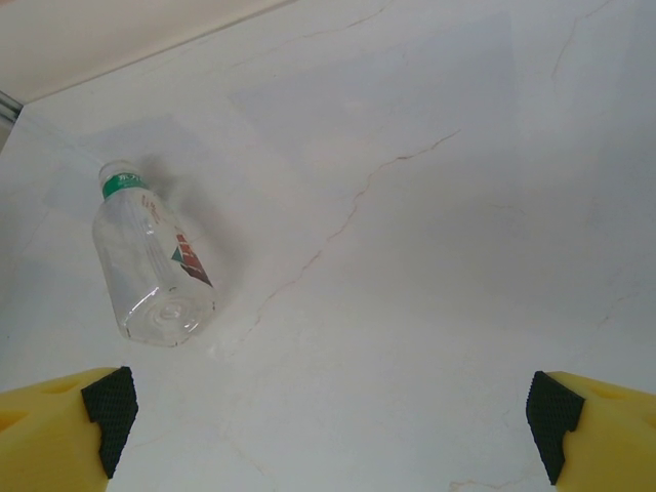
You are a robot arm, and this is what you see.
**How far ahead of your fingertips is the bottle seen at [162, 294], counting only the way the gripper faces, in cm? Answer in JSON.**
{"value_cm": 15.3}

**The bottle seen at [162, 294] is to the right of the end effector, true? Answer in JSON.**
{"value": false}

